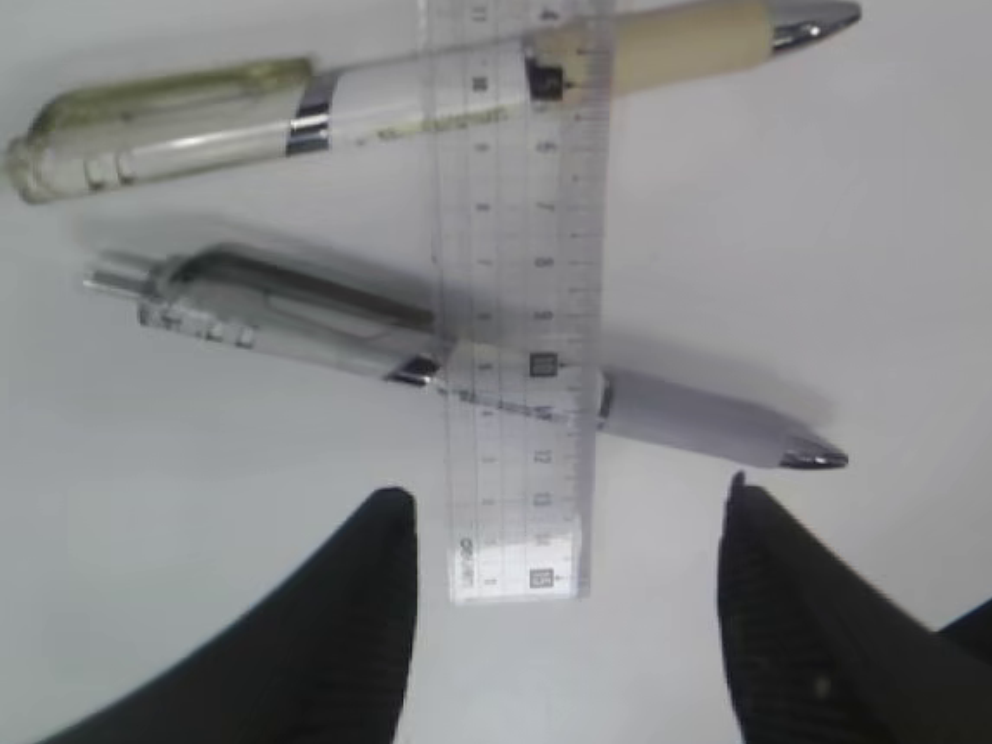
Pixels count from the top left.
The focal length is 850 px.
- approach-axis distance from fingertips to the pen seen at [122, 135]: 1.3 in
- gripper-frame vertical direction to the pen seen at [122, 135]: up
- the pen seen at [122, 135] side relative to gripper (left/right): left
